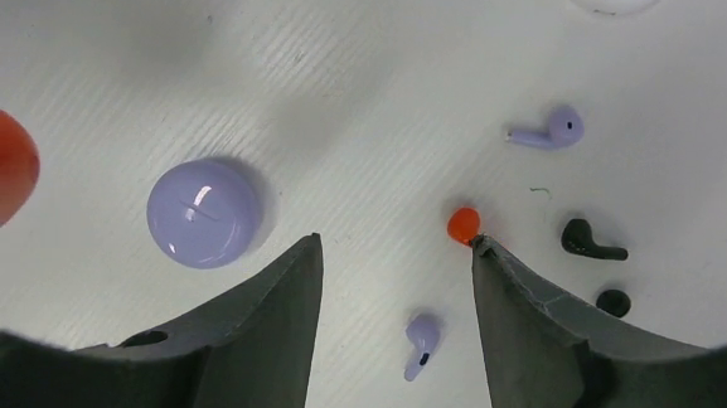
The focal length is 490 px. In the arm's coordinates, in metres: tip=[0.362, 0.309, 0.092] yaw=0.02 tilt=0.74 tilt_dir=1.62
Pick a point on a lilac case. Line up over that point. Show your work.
Lilac case: at (200, 214)
Where the gripper would land: (402, 200)
Error right in the image: about -0.088 m
Error up in the image: about -0.004 m
Image right, in the arm's axes = (cos(yaw), sin(yaw)) = (cos(0.02), sin(0.02)) = (1.000, 0.020)
Image up, in the arm's axes = (-sin(yaw), cos(yaw)) = (-0.020, 1.000)
Move = error right * image right + error up * image up = -0.088 * (1.000, 0.020) + (-0.004) * (-0.020, 1.000) = (-0.088, -0.006) m
Target = tip + move = (0.362, 0.309) + (-0.088, -0.006) = (0.274, 0.303) m
Length of the move = sqrt((-0.088)^2 + (-0.006)^2) = 0.088 m
Lined up to begin with (within 0.02 m)? 0.088 >= 0.02, so no
